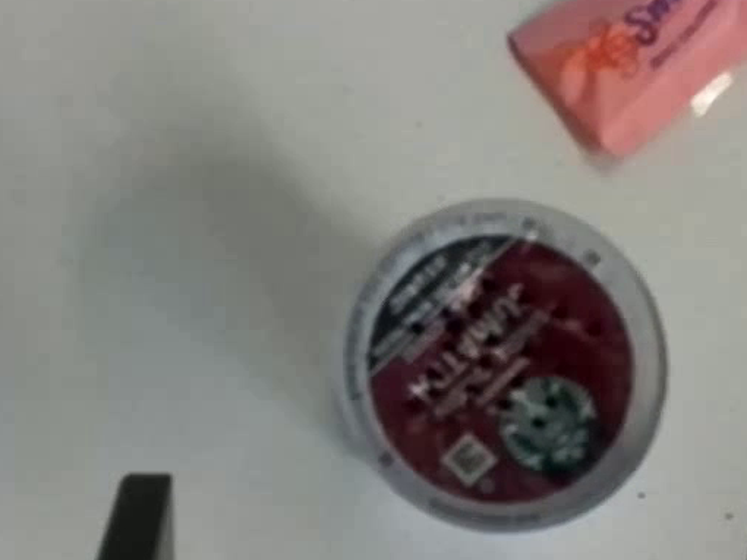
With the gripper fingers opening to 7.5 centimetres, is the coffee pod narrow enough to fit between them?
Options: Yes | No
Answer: Yes
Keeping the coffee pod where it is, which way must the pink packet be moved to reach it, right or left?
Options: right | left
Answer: left
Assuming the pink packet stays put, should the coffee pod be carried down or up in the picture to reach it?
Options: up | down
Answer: up
